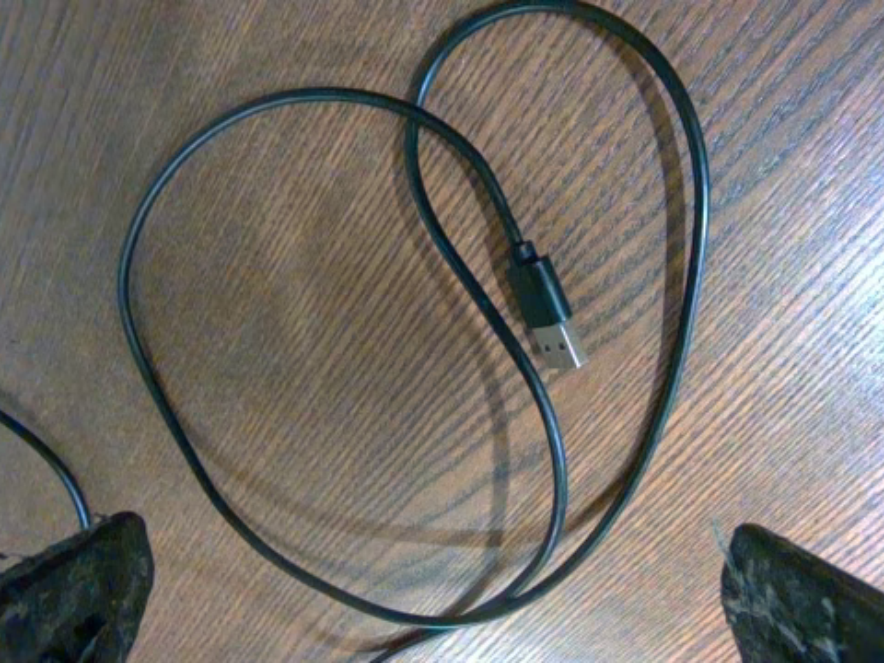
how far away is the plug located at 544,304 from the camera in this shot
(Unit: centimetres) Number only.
16
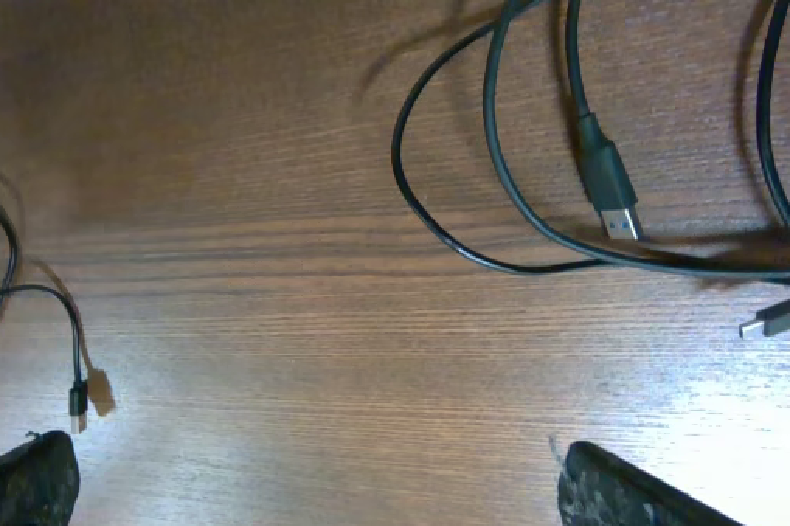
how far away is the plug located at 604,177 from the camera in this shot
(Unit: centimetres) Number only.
19
